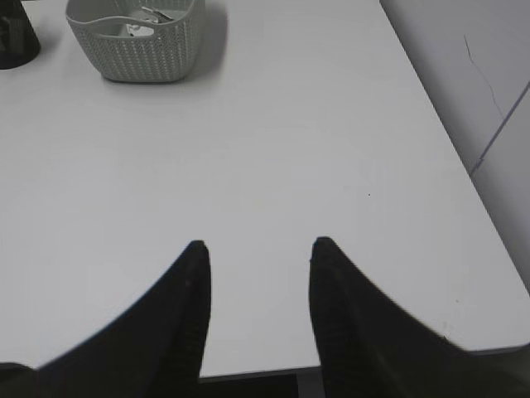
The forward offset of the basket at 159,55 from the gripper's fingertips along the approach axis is 406 mm.
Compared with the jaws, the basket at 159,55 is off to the left.
